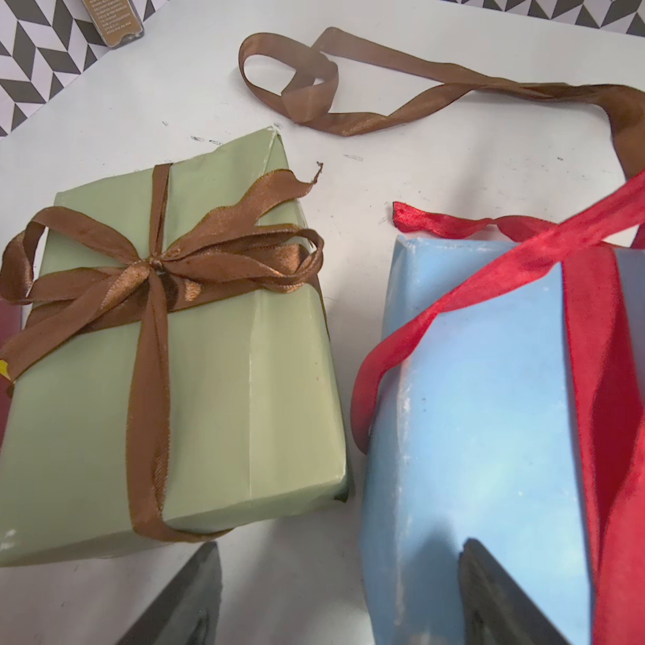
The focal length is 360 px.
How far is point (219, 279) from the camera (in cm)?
15.1
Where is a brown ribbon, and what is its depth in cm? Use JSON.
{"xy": [643, 122], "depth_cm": 26.1}
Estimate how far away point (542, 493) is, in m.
0.10
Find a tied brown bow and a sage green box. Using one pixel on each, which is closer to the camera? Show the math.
Tied brown bow: at (231, 258), depth ~ 14.9 cm
Sage green box: at (256, 455), depth ~ 12.6 cm
Comparison: 12.6 < 14.9
Answer: sage green box
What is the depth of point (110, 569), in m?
0.17
